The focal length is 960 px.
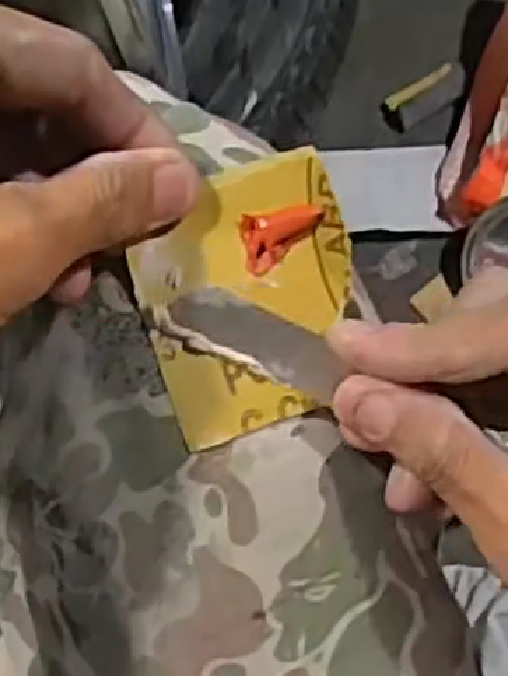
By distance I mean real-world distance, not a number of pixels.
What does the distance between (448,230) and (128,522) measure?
1.726 ft

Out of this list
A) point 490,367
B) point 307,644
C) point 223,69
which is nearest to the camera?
point 490,367

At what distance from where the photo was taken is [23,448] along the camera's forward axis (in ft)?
0.940

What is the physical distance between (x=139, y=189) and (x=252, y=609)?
4.77 inches

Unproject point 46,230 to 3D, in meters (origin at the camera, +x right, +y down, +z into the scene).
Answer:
(-0.044, -0.023, 0.204)

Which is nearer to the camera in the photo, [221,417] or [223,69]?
[221,417]

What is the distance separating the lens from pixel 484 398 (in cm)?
29.5

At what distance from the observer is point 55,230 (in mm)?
207

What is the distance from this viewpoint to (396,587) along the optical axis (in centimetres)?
29.6

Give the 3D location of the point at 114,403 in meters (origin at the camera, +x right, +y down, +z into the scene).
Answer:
(-0.039, 0.018, 0.262)

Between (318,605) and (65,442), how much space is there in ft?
0.287

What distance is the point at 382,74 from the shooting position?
0.763m

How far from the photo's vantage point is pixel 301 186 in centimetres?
26.0

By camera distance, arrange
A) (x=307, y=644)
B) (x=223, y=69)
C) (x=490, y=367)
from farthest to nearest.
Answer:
(x=223, y=69), (x=307, y=644), (x=490, y=367)

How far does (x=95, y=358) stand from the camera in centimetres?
26.2

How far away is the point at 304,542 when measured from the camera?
272 mm

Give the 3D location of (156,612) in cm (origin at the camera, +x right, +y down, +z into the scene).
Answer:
(-2.9, 8.1, 27.4)

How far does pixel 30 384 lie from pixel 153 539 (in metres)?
0.057

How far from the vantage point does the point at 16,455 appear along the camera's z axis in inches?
11.45

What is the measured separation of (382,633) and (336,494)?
0.049 metres

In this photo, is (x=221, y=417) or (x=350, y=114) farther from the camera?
(x=350, y=114)

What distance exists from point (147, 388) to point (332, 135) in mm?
528
